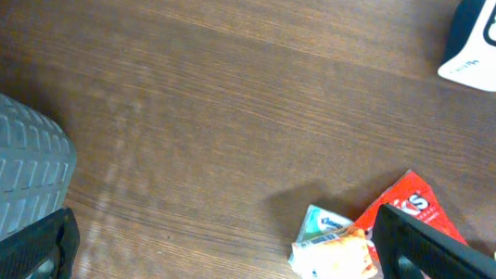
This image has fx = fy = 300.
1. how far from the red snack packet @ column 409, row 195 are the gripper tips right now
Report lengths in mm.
354 mm.
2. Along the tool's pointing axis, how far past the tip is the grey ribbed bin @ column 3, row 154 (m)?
0.12 m.
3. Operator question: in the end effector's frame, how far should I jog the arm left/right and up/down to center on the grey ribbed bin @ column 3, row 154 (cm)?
17 cm to the left and 5 cm down.
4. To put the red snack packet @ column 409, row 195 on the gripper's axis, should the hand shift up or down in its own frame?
Down.
